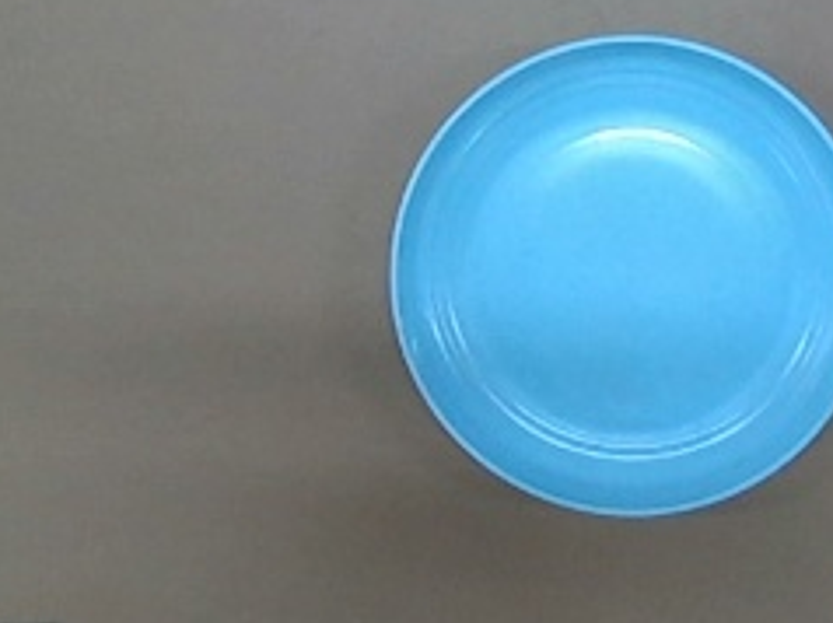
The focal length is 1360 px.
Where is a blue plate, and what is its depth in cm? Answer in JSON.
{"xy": [631, 232], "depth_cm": 56.7}
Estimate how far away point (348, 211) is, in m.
0.575
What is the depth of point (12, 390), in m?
0.582
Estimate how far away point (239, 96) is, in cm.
57.3
